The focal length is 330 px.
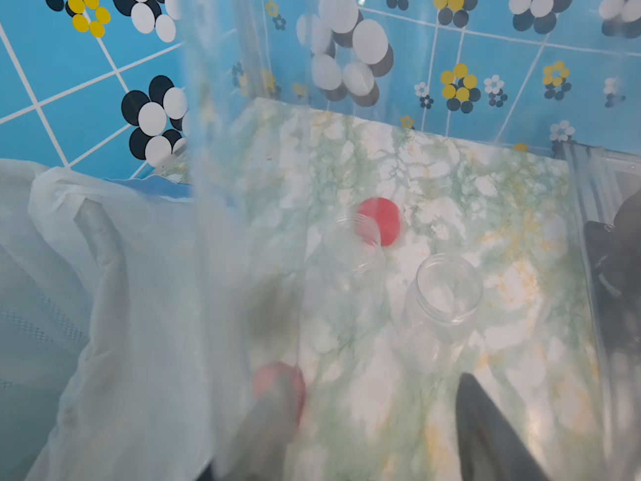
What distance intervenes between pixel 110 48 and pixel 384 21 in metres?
0.44

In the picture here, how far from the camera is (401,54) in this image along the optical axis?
590 mm

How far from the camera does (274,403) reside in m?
0.09

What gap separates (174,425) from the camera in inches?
6.53

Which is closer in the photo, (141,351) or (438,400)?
(141,351)

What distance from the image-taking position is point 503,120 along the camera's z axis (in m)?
0.59

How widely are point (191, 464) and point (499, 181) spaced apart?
57.7 cm

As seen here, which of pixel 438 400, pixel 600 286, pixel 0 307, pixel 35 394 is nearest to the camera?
pixel 0 307

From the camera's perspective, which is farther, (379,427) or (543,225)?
(543,225)

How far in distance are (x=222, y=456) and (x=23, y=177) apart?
0.17m

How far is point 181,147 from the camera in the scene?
68.7 cm

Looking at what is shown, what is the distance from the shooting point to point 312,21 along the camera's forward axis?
0.57 m

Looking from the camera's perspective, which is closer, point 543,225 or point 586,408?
point 586,408

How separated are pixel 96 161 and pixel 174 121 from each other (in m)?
0.16

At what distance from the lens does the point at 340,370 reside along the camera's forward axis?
0.39 meters

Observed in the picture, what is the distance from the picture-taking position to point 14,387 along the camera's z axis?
309mm

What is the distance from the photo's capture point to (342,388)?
0.38 metres

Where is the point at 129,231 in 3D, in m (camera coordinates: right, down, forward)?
(-0.096, -0.006, 0.187)

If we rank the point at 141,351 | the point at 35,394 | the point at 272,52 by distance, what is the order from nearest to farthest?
the point at 141,351 → the point at 35,394 → the point at 272,52

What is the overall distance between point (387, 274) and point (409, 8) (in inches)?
17.43

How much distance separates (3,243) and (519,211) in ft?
1.92

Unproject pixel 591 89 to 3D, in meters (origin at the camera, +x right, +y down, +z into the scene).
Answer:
(0.481, -0.249, 0.501)

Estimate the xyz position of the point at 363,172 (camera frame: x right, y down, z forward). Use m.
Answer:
(0.082, -0.118, 0.584)
